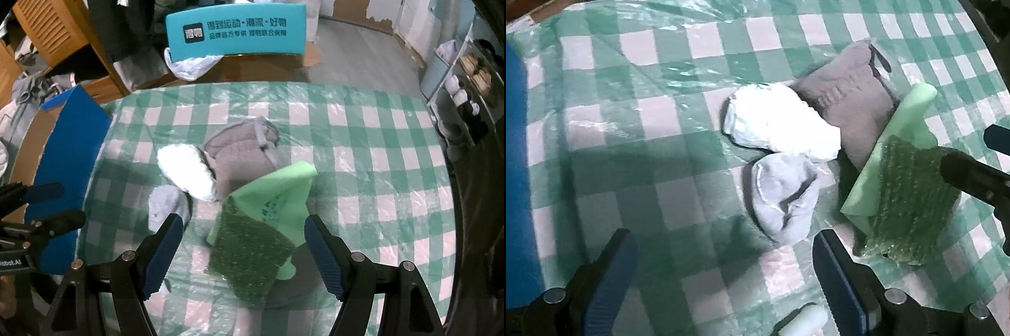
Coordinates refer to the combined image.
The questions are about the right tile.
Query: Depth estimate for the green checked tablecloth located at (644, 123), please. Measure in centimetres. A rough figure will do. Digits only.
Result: 23
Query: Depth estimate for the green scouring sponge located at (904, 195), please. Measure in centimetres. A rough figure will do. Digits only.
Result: 20
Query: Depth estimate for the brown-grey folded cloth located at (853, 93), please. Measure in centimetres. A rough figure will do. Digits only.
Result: 23
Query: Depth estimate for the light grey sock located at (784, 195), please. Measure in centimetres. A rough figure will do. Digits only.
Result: 20
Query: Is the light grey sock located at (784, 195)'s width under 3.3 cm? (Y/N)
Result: N
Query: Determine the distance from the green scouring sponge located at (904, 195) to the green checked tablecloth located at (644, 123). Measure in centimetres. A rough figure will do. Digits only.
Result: 20
